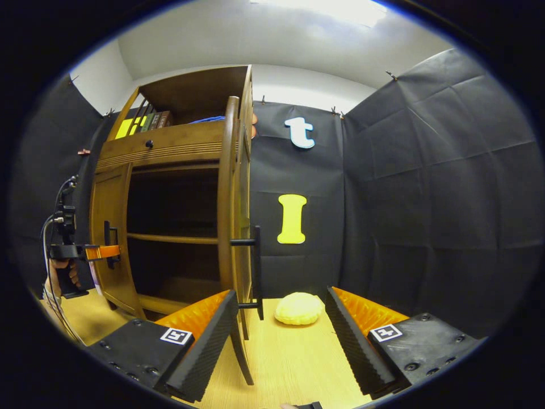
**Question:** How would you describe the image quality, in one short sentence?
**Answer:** The picture is fairly clear, with strong fisheye distortion and dark corners.

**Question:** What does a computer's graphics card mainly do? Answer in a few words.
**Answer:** Renders images for display

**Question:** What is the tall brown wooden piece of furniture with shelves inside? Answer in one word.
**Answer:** Cabinet

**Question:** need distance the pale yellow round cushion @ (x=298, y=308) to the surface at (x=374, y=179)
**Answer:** 77.3 centimeters.

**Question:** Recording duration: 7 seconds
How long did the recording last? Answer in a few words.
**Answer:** 7 seconds

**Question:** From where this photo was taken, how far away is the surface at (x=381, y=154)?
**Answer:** 78.0 centimeters.

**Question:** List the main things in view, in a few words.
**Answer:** Cabinet, letter shapes, yellow cushion, black sheets, gripper jaws

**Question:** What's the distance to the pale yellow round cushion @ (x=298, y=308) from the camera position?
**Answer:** 52.1 centimeters.

